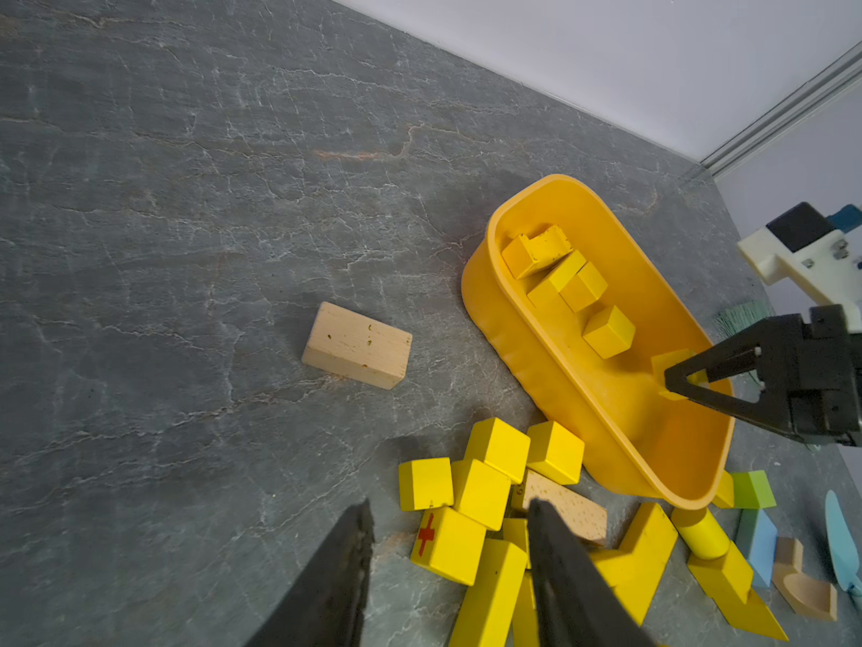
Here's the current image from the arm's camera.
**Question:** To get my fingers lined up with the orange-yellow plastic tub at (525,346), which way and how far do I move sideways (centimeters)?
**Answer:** right by 5.8 centimeters

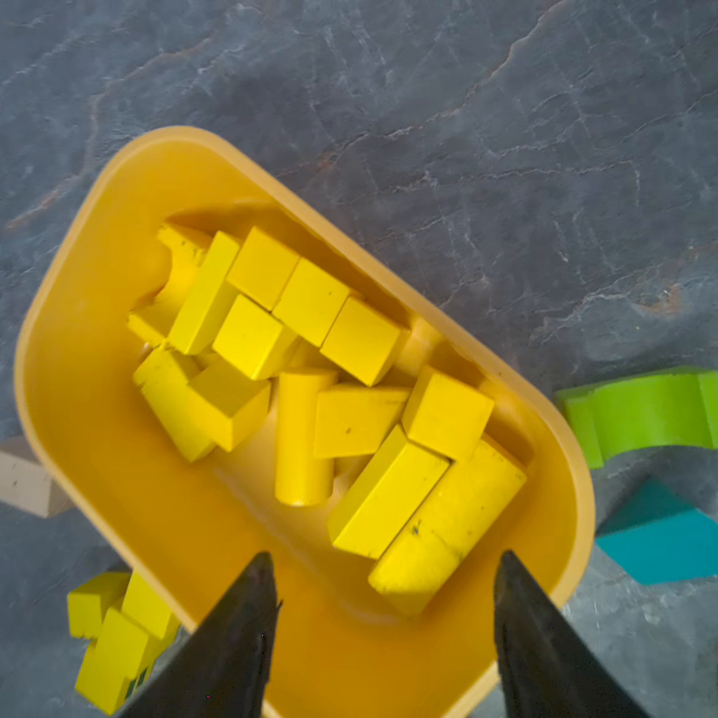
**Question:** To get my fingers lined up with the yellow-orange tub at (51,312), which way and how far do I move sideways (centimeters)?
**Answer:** left by 15.9 centimeters

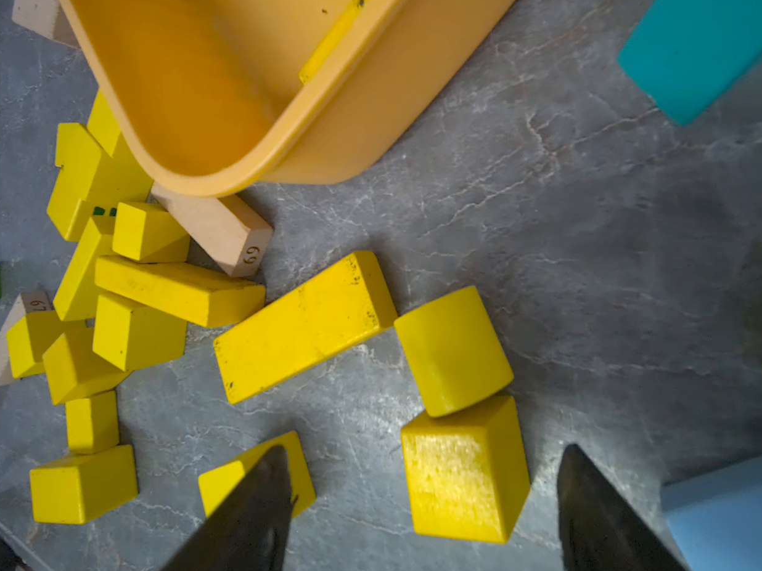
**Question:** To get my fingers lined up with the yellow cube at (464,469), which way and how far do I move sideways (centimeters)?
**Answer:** right by 1.2 centimeters

